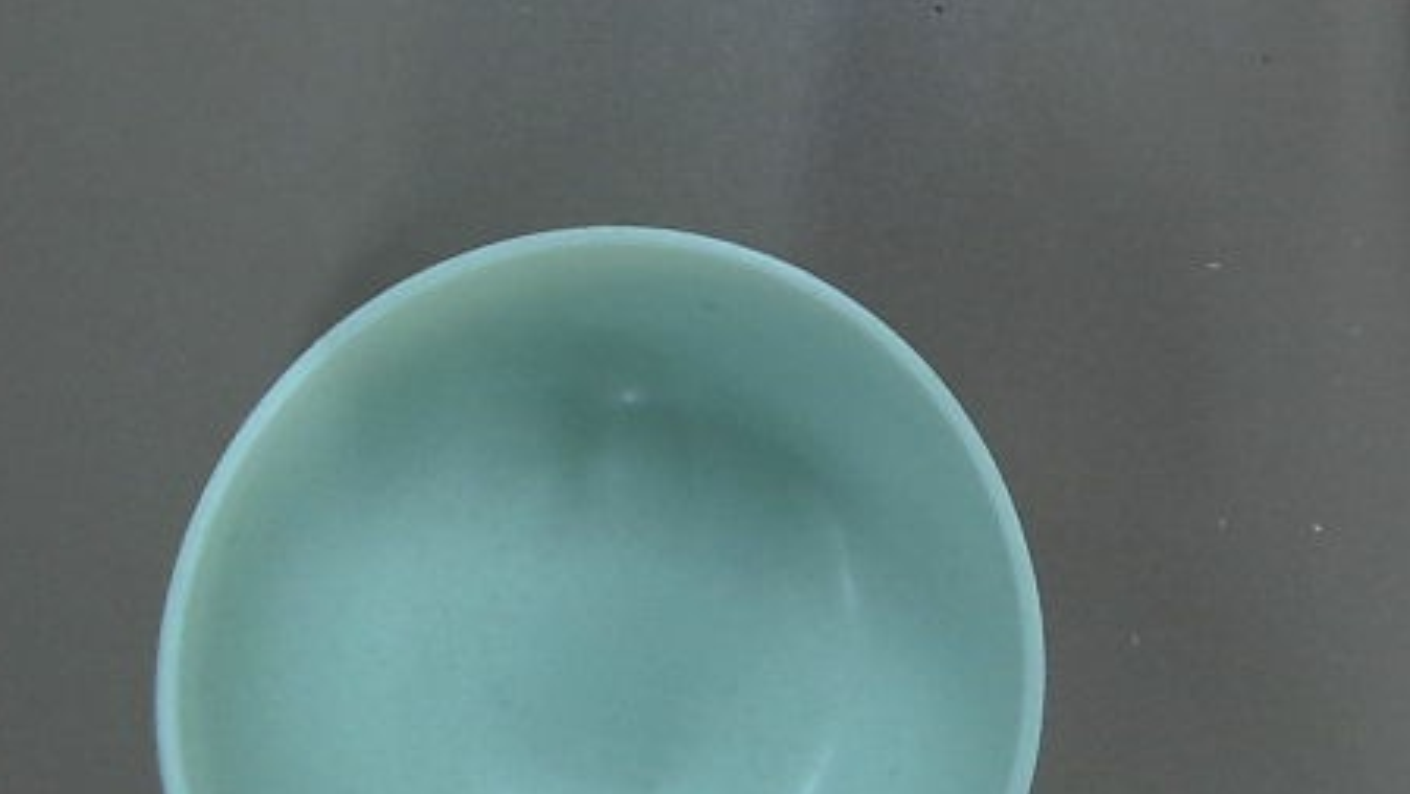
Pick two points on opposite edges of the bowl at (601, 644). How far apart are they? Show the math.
True size ≈ 13.3 cm
Edge pixels: (168, 602), (1037, 602)
Size in the image = 1037 - 168 = 869 px
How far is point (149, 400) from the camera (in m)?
0.281
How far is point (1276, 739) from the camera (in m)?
0.279
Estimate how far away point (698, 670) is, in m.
0.273
